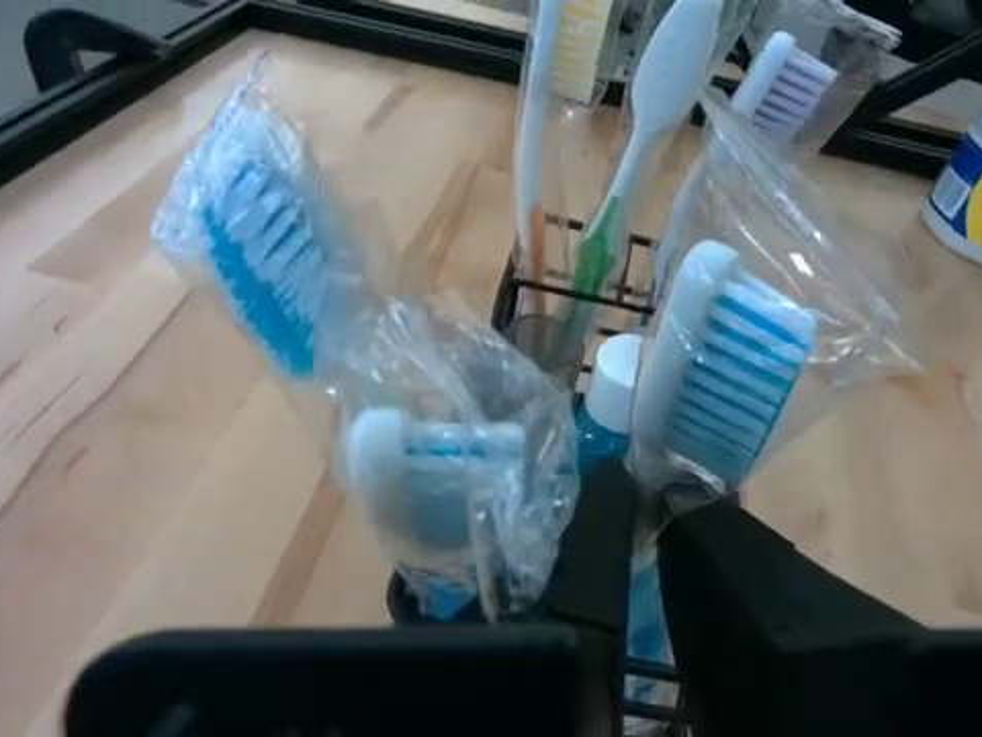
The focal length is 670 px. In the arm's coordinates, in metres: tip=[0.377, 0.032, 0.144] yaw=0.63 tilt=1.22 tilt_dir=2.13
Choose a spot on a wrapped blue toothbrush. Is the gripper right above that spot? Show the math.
Wrapped blue toothbrush: at (729, 359)
Spot straight below the gripper: (641, 491)
Error right in the picture ≈ 0.006 m
Error up in the picture ≈ 0.002 m
Picture right, in the arm's axes = (cos(yaw), sin(yaw)) = (cos(0.63), sin(0.63)) = (0.808, 0.589)
Picture up, in the arm's axes = (-sin(yaw), cos(yaw)) = (-0.589, 0.808)
Move = error right × picture right + error up × picture up = 0.006 × (0.808, 0.589) + 0.002 × (-0.589, 0.808) = (0.004, 0.005) m
Goal = tip + move = (0.377, 0.032) + (0.004, 0.005) = (0.381, 0.037) m
Length of the move = √(0.004² + 0.005²) = 0.006 m
Lined up (within 0.02 m)? 0.006 < 0.02, so yes
